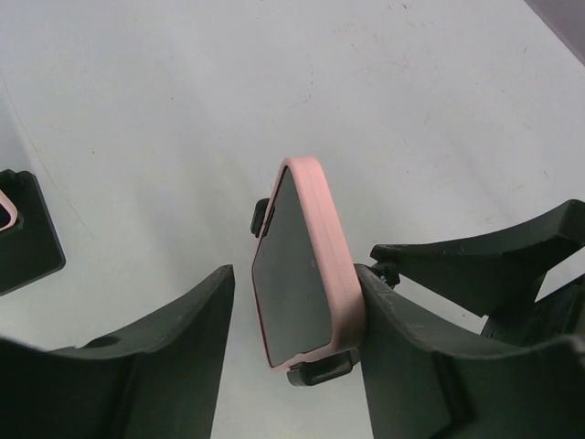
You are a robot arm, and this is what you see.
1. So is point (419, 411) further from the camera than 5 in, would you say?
No
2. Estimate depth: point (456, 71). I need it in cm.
46.5 cm, roughly.
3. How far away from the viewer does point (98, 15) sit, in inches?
About 17.4 in from the camera.
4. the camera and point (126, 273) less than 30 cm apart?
No
